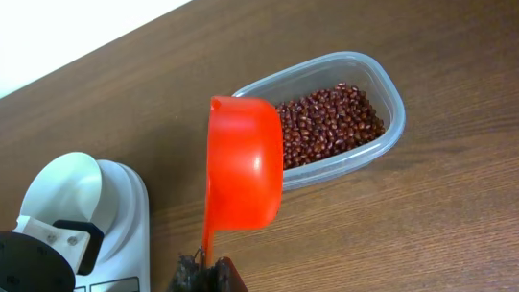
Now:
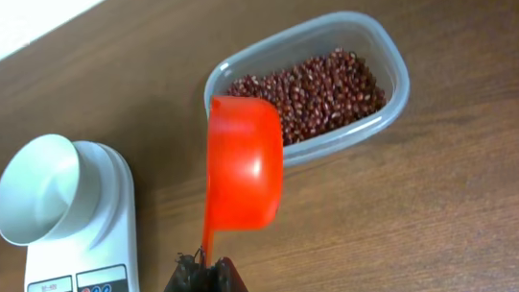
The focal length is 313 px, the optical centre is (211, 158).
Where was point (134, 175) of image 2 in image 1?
[150, 193]
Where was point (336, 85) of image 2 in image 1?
[339, 115]
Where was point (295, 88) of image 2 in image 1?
[302, 117]
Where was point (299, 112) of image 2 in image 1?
[306, 138]
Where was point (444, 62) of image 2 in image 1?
[438, 98]
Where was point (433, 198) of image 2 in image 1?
[430, 220]
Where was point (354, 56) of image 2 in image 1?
[356, 89]
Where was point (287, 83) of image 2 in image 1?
[295, 112]
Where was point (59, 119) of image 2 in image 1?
[81, 140]
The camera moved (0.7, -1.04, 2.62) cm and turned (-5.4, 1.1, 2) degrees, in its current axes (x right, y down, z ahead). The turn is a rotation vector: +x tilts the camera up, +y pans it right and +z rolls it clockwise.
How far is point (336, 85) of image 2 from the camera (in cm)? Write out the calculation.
Match in image 1: (339, 115)
Lens distortion: small
Without the rotation = (339, 115) rotated by (5.4, -1.1, -2) degrees = (332, 80)
Disparity in y = 80 - 85 = -5 px, too small to triangulate
Depth: about 28.0 cm
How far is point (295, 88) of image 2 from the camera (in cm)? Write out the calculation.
Match in image 1: (302, 117)
Lens distortion: small
Without the rotation = (302, 117) rotated by (5.4, -1.1, -2) degrees = (295, 84)
Disparity in y = 84 - 88 = -4 px, too small to triangulate
Depth: about 29.1 cm
